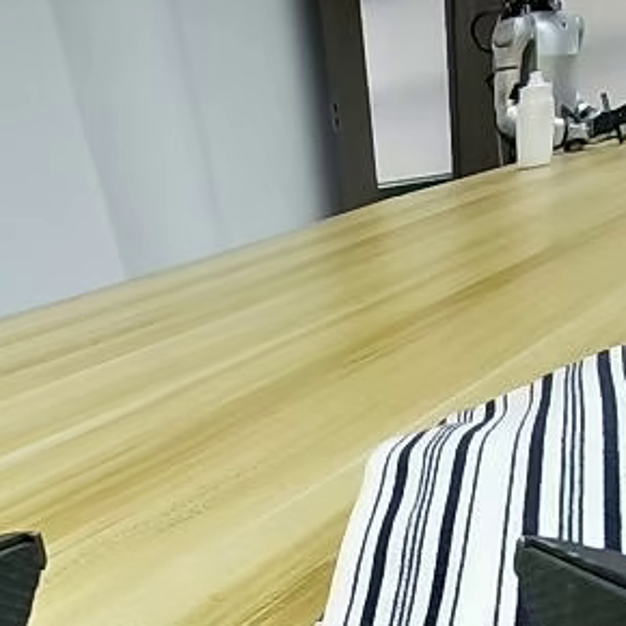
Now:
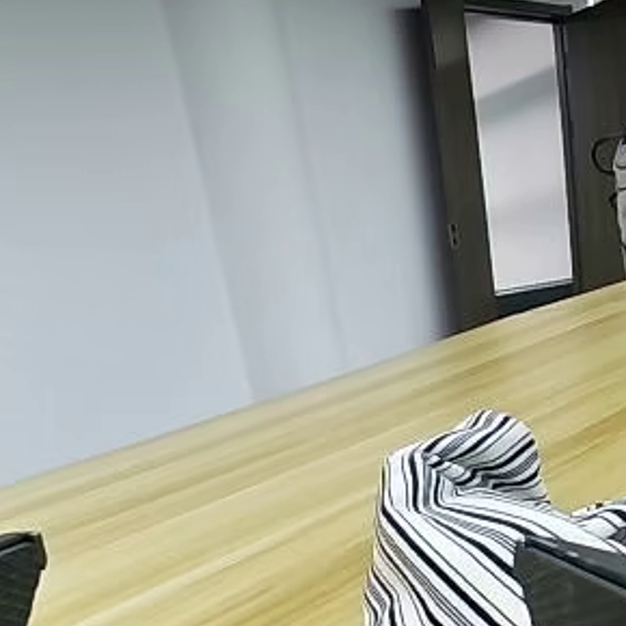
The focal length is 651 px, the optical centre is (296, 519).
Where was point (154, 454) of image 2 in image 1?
[11, 331]
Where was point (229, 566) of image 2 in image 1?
[94, 429]
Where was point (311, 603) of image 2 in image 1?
[179, 455]
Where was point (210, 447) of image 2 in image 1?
[74, 323]
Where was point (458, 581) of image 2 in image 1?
moved
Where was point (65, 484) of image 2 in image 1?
out of view
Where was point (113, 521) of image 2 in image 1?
out of view
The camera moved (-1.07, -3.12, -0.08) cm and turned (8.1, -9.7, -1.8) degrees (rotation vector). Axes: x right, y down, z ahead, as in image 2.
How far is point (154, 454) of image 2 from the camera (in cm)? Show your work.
In image 1: (11, 331)
Lens distortion: small
With the camera's turn undone = (11, 331) rotated by (-8.1, 9.7, 1.8) degrees = (145, 429)
Parallax in y = 429 − 454 = -25 px
Pixels from centre = 429 − 519 = -90 px
Depth = (focal length × move down − pixels from centre × move ahead) ÷ parallax = (651 × (-3.12) − (-90) × (-0.08)) ÷ (-25) = (-2031.12 − 7.2) ÷ (-25) = -2038.32 ÷ (-25) = 81.5 cm
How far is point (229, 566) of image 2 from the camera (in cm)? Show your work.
In image 1: (94, 429)
Lens distortion: small
With the camera's turn undone = (94, 429) rotated by (-8.1, 9.7, 1.8) degrees = (213, 519)
Parallax in y = 519 − 566 = -47 px
Pixels from centre = 519 − 519 = 0 px
Depth = (focal length × move down − pixels from centre × move ahead) ÷ parallax = (651 × (-3.12) − 0 × (-0.08)) ÷ (-47) = (-2031.12 − 0) ÷ (-47) = -2031.12 ÷ (-47) = 43.2 cm
